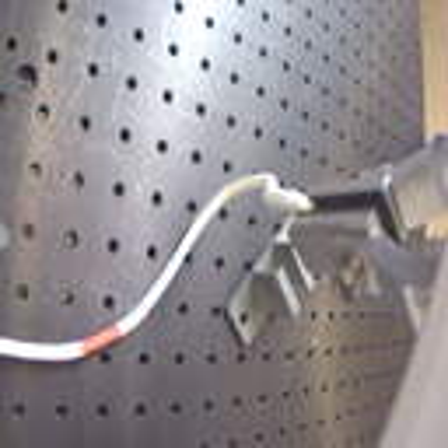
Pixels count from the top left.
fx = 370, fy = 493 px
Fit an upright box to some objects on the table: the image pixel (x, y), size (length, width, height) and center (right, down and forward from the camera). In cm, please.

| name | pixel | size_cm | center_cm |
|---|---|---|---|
| metal bracket | [274, 285] | [7.1, 4.6, 2.9] | [3.7, 3.4, 25.6] |

